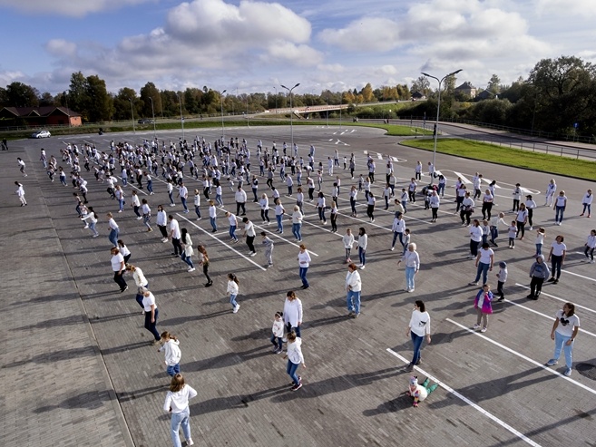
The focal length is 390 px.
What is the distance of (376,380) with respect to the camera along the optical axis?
871cm

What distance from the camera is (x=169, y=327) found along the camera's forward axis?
433 inches

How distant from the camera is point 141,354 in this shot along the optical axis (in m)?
9.88

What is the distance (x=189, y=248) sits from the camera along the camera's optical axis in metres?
14.0

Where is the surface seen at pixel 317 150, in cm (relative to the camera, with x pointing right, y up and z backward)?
(225, 853, -4602)

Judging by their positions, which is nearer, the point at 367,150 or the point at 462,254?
the point at 462,254

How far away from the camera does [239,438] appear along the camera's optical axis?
7.27m

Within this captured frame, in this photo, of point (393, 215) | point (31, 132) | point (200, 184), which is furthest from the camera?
point (31, 132)

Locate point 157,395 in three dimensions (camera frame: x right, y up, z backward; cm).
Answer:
(-303, -371, -845)

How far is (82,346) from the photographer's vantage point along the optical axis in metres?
10.2

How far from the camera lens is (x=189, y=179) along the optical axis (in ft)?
103

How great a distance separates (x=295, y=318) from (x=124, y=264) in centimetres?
692

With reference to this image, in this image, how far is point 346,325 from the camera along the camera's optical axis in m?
10.8

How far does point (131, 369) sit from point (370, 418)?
561 cm

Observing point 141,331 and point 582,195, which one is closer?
point 141,331

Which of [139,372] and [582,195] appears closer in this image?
[139,372]

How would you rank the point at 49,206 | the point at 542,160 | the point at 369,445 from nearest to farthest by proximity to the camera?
the point at 369,445 → the point at 49,206 → the point at 542,160

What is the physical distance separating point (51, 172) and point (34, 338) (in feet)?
85.4

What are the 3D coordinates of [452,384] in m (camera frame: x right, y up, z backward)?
(3.37, -3.52, -8.54)

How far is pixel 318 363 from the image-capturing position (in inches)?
368

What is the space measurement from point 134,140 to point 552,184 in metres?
57.9

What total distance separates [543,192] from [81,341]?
1072 inches

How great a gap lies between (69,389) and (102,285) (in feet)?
18.4
